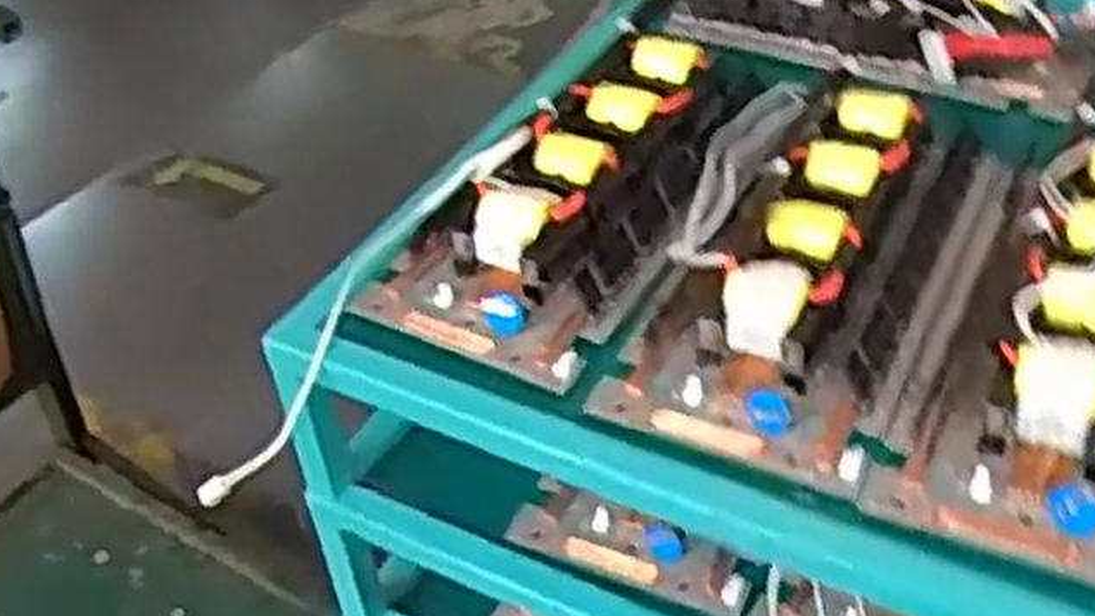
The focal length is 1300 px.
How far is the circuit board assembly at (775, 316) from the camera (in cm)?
70.1
